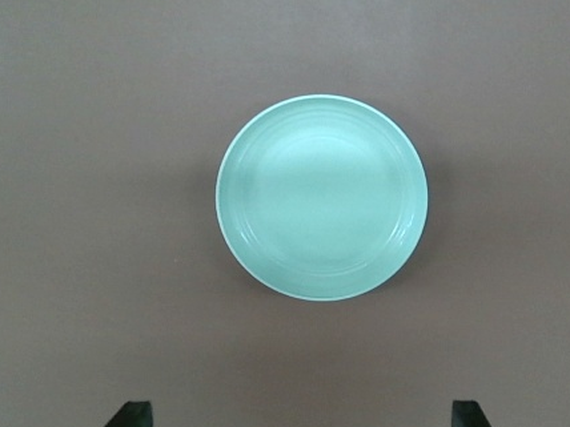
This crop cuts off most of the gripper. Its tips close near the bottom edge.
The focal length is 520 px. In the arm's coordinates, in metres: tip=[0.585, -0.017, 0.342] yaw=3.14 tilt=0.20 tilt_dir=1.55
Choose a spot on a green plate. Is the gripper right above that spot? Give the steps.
Green plate: at (321, 185)
Going straight down, the gripper lands at: (325, 180)
Offset right in the picture ≈ -0.004 m
Offset up in the picture ≈ -0.005 m
Picture right, in the arm's axes = (cos(yaw), sin(yaw)) = (cos(3.14), sin(3.14)) = (-1.000, 0.002)
Picture up, in the arm's axes = (-sin(yaw), cos(yaw)) = (-0.002, -1.000)
Move = offset right * picture right + offset up * picture up = -0.004 * (-1.000, 0.002) + (-0.005) * (-0.002, -1.000) = (0.004, 0.005) m
Target = tip + move = (0.585, -0.017) + (0.004, 0.005) = (0.589, -0.012) m
Length of the move = sqrt(0.004^2 + 0.005^2) = 0.006 m
Lined up (within 0.02 m)? 0.006 < 0.02, so yes
